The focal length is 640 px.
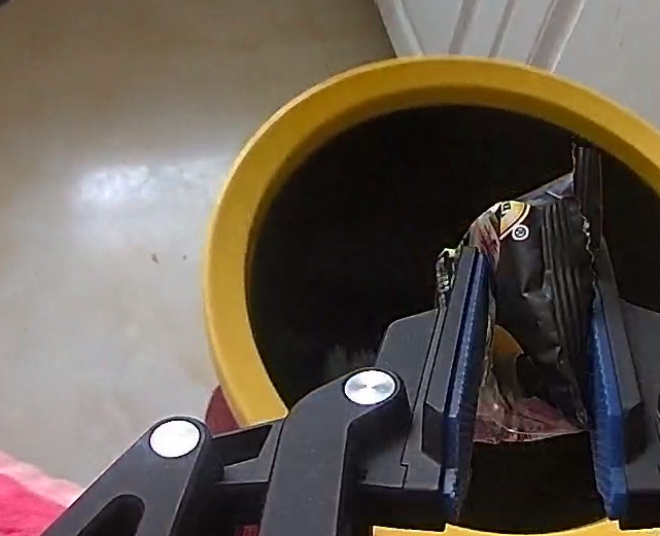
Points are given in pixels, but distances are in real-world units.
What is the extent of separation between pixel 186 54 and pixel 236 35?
100 millimetres

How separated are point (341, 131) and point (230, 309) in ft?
0.392

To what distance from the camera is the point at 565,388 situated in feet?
0.337

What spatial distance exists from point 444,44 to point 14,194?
0.668 metres

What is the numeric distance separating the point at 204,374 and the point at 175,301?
0.108 m

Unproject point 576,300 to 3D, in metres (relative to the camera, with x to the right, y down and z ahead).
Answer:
(0.040, 0.006, 0.100)

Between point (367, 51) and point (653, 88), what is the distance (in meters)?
0.764

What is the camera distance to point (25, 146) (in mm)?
925

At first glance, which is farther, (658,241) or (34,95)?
(34,95)

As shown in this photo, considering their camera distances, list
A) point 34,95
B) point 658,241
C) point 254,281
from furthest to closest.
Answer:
1. point 34,95
2. point 658,241
3. point 254,281

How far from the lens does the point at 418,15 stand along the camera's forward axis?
2.670 ft

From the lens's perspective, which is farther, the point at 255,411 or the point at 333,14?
the point at 333,14

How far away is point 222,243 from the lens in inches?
10.67

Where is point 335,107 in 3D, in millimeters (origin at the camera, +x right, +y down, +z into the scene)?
(2, -81, 318)

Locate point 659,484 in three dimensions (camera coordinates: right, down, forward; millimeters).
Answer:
(36, 27, 64)

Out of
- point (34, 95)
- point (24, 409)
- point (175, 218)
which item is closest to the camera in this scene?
point (24, 409)

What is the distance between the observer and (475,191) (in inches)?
15.31

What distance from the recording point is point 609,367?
3.17 inches

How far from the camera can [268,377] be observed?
24.7 cm

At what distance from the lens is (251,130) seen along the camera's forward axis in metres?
0.981

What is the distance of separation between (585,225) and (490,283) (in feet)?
0.064

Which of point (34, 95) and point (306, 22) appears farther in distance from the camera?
point (306, 22)

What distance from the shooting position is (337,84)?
0.320 m
